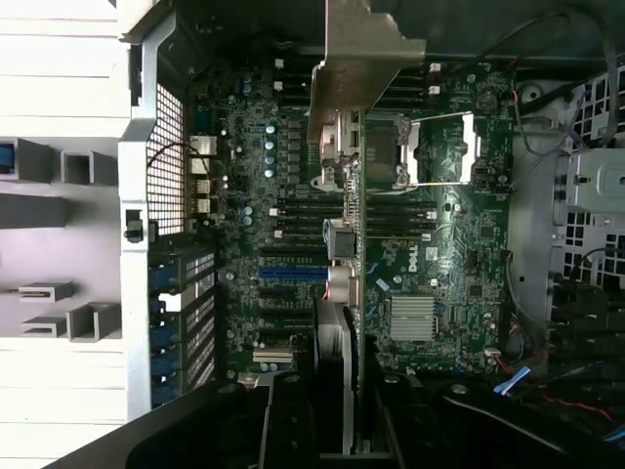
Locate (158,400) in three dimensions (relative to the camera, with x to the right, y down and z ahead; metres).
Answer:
(-0.104, 0.110, 0.260)

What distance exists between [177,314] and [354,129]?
0.672ft

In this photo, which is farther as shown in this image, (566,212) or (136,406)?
(566,212)

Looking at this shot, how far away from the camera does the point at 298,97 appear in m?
0.36

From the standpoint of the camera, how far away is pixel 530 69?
374mm

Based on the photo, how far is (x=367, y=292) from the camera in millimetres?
381

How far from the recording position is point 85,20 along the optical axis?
38.1 cm

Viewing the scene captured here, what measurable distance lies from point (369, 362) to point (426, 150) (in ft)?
0.96

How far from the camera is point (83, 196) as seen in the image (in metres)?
0.39

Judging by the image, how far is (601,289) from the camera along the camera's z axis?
12.10 inches

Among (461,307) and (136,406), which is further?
(461,307)

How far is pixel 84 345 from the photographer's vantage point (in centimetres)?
40.7

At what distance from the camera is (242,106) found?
0.37 m

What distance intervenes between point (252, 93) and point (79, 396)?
0.37 m

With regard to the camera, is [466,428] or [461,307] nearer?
[466,428]

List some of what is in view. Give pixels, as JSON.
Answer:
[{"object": "gpu", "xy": [358, 244]}]

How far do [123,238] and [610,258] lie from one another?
0.39 meters

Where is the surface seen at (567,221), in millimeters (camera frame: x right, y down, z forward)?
(257, -18, 382)
